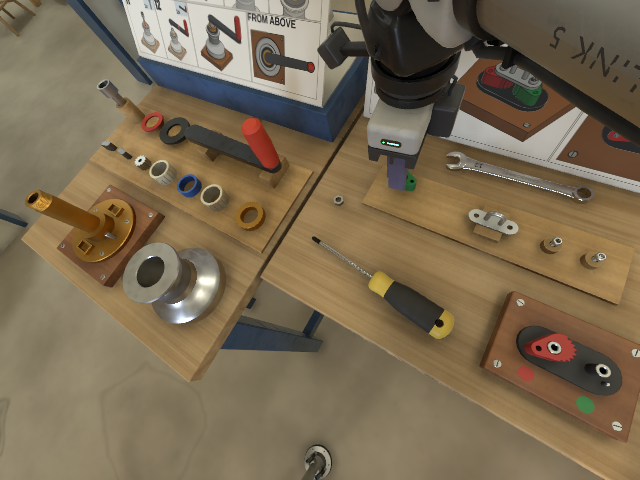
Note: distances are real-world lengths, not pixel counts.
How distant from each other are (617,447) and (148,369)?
4.824 feet

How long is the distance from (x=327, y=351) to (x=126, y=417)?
89.4cm

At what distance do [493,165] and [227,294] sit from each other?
40.4cm

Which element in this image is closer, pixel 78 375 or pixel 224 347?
pixel 224 347

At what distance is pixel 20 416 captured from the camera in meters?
1.29

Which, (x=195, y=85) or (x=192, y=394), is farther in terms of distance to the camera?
(x=192, y=394)

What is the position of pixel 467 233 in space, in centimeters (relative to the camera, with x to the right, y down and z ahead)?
(18.4, -0.8, 35.5)

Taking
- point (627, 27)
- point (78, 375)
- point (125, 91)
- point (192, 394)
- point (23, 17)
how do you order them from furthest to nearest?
point (23, 17) → point (125, 91) → point (78, 375) → point (192, 394) → point (627, 27)

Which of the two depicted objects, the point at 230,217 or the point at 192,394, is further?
the point at 192,394

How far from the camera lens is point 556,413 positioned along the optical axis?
27.9 cm

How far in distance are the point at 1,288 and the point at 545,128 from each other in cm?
245.3

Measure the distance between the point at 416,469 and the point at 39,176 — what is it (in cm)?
267.1

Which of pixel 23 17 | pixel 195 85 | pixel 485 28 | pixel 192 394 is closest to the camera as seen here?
pixel 485 28

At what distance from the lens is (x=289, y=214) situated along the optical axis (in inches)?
16.76

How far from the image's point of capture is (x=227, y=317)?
1.267 feet

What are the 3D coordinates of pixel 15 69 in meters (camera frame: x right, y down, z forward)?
(-2.714, -1.520, 2.533)

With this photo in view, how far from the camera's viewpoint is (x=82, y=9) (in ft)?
5.20

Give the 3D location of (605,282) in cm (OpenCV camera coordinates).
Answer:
(30.7, 4.6, 30.5)

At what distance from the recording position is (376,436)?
985mm

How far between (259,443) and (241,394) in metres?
0.18

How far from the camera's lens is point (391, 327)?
33.9cm

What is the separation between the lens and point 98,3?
1.62m

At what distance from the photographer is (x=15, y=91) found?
2.39 metres
